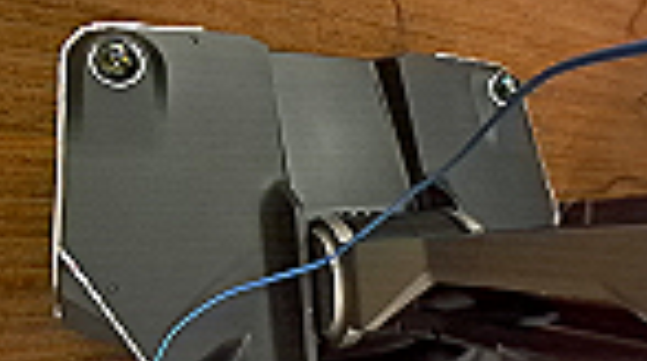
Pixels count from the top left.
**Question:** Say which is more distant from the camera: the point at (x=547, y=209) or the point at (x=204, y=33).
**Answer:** The point at (x=547, y=209).

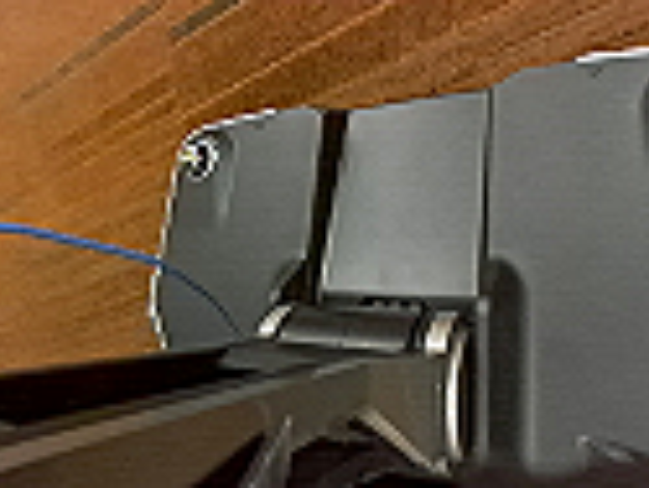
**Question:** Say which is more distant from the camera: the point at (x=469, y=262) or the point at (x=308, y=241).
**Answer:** The point at (x=308, y=241).

